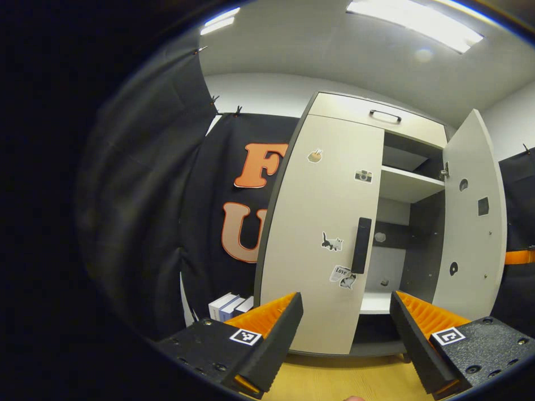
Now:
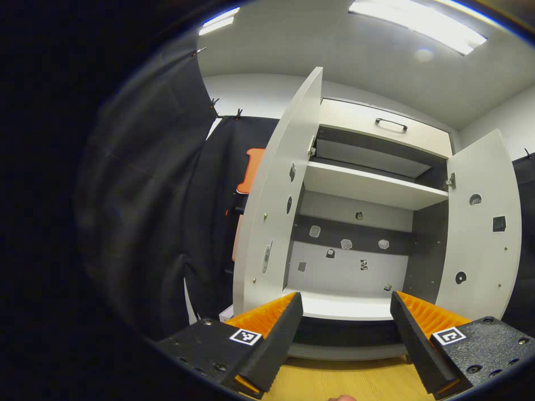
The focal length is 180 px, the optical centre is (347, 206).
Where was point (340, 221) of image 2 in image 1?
hidden
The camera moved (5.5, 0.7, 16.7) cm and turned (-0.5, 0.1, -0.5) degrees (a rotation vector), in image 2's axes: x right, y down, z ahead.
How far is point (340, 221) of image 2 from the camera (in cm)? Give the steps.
Match in image 1: hidden, so can't triangulate
Estimated depth ~ 76.7 cm
